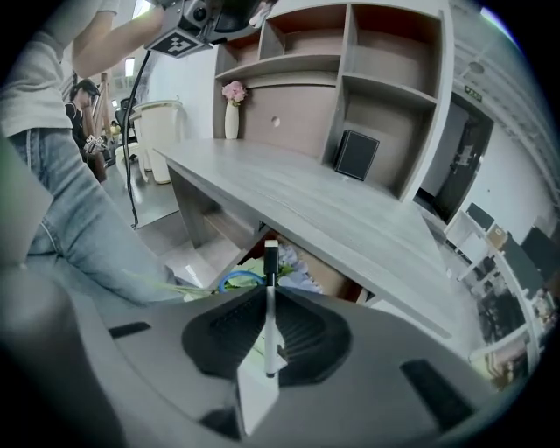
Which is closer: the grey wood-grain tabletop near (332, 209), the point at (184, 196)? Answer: grey wood-grain tabletop near (332, 209)
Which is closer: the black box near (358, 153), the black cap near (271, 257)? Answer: black cap
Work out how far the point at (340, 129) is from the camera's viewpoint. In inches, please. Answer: 14.3
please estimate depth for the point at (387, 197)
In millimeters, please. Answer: 255
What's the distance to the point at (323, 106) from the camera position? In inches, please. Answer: 14.8
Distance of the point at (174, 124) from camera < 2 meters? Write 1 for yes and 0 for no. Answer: 1
